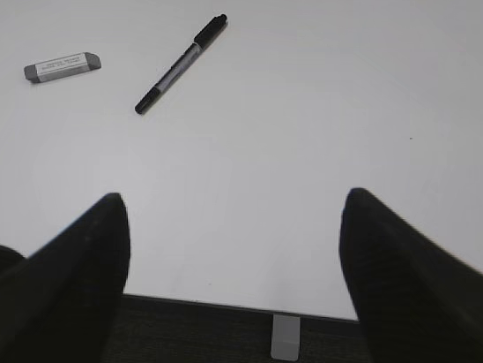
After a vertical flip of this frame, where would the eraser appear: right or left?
left
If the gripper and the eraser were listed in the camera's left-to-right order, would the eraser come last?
no
